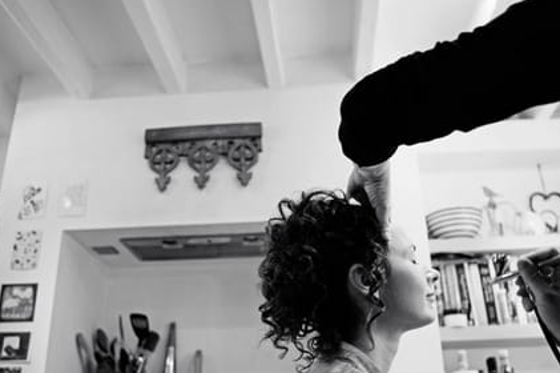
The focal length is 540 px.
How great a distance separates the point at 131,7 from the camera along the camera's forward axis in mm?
2343

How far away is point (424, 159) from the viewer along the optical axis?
295cm

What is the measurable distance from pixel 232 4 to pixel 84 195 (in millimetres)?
1182

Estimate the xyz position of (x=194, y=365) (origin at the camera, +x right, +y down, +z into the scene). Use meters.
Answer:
(-0.43, 0.91, 2.74)

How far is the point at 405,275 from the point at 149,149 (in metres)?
1.85

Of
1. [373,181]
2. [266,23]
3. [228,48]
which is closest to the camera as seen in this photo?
[373,181]

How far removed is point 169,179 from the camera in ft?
8.96

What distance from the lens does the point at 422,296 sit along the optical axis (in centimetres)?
126

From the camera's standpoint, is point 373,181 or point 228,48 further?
point 228,48

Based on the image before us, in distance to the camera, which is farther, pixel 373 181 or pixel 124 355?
pixel 124 355

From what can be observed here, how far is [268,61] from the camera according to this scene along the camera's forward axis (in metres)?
2.70

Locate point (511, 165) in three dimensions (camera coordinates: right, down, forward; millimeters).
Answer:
(1297, -114, 3074)

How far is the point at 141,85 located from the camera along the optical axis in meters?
2.98

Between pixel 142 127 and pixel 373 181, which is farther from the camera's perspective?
pixel 142 127

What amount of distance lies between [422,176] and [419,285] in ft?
6.36

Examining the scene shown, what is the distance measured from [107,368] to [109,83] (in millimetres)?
1512

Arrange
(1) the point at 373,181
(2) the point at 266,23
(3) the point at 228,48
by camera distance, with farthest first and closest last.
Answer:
(3) the point at 228,48 → (2) the point at 266,23 → (1) the point at 373,181

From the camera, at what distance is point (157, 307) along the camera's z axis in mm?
2923

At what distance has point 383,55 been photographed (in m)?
2.90

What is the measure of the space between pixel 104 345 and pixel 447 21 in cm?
237

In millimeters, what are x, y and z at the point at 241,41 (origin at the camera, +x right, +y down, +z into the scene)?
(-203, -753, 2884)

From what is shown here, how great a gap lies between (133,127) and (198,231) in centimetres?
67

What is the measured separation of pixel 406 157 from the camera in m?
2.74
